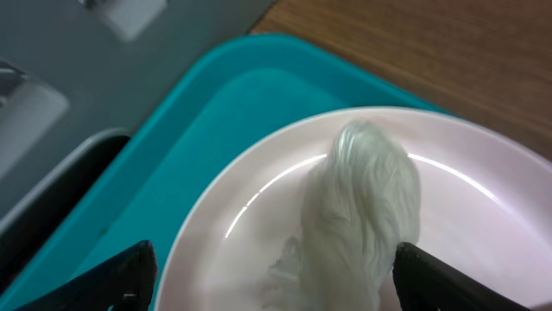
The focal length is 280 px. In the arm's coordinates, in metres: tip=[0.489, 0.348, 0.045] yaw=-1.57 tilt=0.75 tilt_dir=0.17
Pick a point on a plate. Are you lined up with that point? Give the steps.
Plate: pixel (486, 177)
Going straight down, the gripper lands at: (287, 253)
Gap right in the image ~ 0.091 m
Gap up in the image ~ 0.033 m
Image right, in the arm's axes = (cos(yaw), sin(yaw)) = (cos(-1.57), sin(-1.57)) = (0.001, -1.000)
Image up, in the arm's axes = (-sin(yaw), cos(yaw)) = (1.000, 0.001)
Move = gap right * image right + gap up * image up = 0.091 * (0.001, -1.000) + 0.033 * (1.000, 0.001) = (0.033, -0.091) m
New position = tip + move = (0.489, 0.348) + (0.033, -0.091) = (0.522, 0.257) m
Distance to move = sqrt(0.033**2 + (-0.091)**2) = 0.097 m
Lined up (within 0.02 m)? 0.097 >= 0.02, so no
